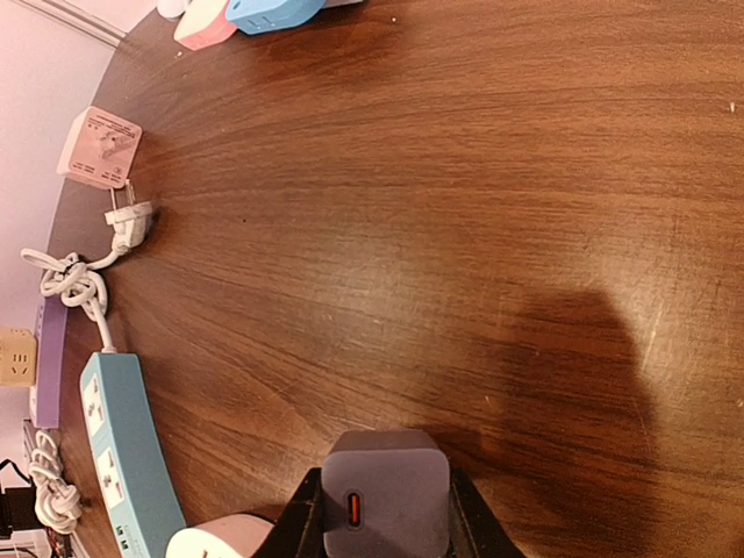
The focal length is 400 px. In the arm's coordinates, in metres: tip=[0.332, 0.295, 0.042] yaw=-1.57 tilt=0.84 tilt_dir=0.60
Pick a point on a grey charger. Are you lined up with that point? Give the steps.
Grey charger: pixel (384, 479)
Where the gripper would land if it went straight down: (383, 487)
Error right in the picture ≈ 0.010 m
Error up in the picture ≈ 0.007 m
Picture right, in the arm's axes = (cos(yaw), sin(yaw)) = (cos(-1.57), sin(-1.57)) = (0.001, -1.000)
Picture up, in the arm's axes = (-sin(yaw), cos(yaw)) = (1.000, 0.001)
Move = error right * picture right + error up * picture up = 0.010 * (0.001, -1.000) + 0.007 * (1.000, 0.001) = (0.007, -0.010) m
New position = tip + move = (0.332, 0.295) + (0.007, -0.010) = (0.339, 0.285) m
Distance to move = sqrt(0.007^2 + (-0.010)^2) = 0.012 m
Lined up (within 0.02 m)? 0.012 < 0.02, so yes
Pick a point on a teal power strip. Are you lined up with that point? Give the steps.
Teal power strip: pixel (145, 514)
Where the gripper would land if it went straight down: (383, 487)
Error right in the picture ≈ -0.157 m
Error up in the picture ≈ -0.055 m
Picture right, in the arm's axes = (cos(yaw), sin(yaw)) = (cos(-1.57), sin(-1.57)) = (0.001, -1.000)
Picture up, in the arm's axes = (-sin(yaw), cos(yaw)) = (1.000, 0.001)
Move = error right * picture right + error up * picture up = -0.157 * (0.001, -1.000) + (-0.055) * (1.000, 0.001) = (-0.055, 0.157) m
New position = tip + move = (0.332, 0.295) + (-0.055, 0.157) = (0.277, 0.452) m
Distance to move = sqrt((-0.055)^2 + 0.157^2) = 0.166 m
Lined up (within 0.02 m)? 0.166 >= 0.02, so no
